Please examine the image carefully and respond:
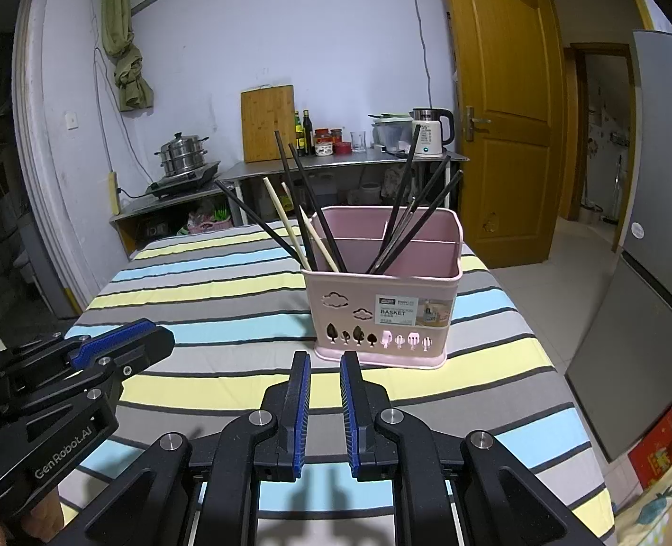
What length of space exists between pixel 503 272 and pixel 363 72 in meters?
1.48

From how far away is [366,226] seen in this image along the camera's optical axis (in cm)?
32.3

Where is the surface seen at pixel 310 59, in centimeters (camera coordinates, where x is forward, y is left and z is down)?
(133.5, 12.9, -121.9)

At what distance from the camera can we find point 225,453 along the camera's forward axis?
6.1 centimetres

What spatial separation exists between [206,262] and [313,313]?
35.0 cm

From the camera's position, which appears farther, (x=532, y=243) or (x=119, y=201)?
(x=532, y=243)

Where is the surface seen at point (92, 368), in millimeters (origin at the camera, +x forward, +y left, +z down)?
(89, 107, 41)

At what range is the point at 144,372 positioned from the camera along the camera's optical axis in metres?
0.30

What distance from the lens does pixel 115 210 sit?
1.20 metres

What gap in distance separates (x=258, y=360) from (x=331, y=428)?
0.12 meters

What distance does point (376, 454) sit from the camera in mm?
66

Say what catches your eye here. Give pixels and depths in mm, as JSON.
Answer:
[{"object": "pink utensil basket", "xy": [381, 310], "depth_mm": 263}]

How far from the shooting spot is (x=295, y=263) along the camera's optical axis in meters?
0.50

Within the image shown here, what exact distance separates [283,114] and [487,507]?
1.70m

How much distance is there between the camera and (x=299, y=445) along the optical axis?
0.07 m

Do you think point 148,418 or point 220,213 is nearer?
point 148,418

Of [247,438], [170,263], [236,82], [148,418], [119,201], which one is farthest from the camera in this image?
[236,82]

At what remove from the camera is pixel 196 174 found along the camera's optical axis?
1223 mm
